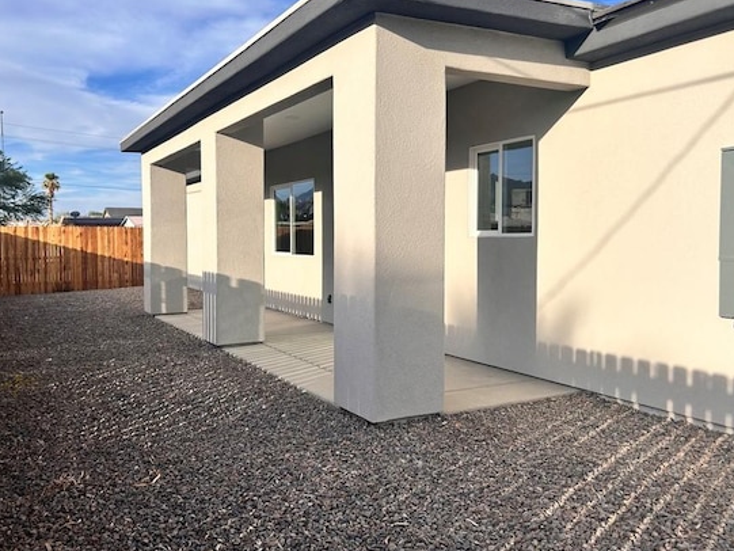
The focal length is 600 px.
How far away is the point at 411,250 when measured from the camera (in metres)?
4.97

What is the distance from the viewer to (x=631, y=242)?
215 inches

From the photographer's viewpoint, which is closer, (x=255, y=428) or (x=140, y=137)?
(x=255, y=428)

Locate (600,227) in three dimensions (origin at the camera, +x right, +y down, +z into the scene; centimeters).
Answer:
(222, -46, 575)

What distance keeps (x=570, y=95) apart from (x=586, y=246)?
151 cm

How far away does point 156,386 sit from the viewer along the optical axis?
6.28 meters

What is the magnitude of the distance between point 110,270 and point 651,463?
56.3 feet

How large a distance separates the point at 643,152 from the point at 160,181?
30.0 feet

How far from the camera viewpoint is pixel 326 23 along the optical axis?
4.94m

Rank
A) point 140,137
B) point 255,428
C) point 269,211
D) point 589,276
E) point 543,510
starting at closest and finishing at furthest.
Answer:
point 543,510, point 255,428, point 589,276, point 140,137, point 269,211

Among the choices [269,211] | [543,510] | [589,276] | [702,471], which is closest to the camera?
[543,510]

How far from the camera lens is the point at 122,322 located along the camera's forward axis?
10.8 metres

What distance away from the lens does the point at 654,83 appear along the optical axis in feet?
17.0

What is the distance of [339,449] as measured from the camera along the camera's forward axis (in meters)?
4.43

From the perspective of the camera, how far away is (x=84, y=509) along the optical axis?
3.38 metres

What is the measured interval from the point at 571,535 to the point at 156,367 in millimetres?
5412

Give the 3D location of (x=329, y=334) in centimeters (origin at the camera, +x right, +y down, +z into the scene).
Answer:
(-61, 94, 950)

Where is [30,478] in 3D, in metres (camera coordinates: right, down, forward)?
(-2.19, 1.32, 3.82)

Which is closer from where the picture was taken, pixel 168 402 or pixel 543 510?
pixel 543 510

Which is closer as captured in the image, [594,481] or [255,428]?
[594,481]

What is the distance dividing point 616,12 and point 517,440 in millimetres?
3707

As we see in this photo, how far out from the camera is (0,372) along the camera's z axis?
688cm

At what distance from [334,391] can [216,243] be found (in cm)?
352
